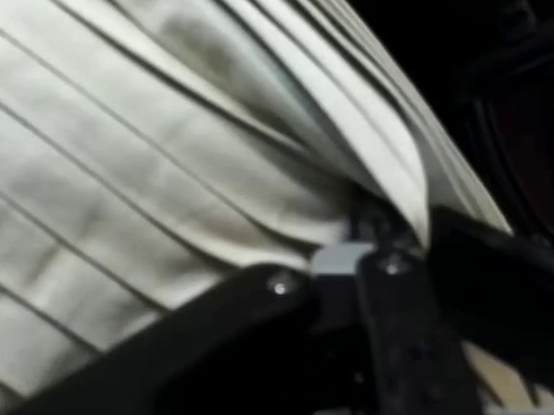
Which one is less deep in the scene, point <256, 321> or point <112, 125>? point <256, 321>
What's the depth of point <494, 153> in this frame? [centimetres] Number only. 152.8
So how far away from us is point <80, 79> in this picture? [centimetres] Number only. 13.7
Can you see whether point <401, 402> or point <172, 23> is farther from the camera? point <172, 23>
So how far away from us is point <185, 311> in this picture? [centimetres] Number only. 11.4
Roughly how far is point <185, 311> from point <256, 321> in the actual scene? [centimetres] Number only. 1.0
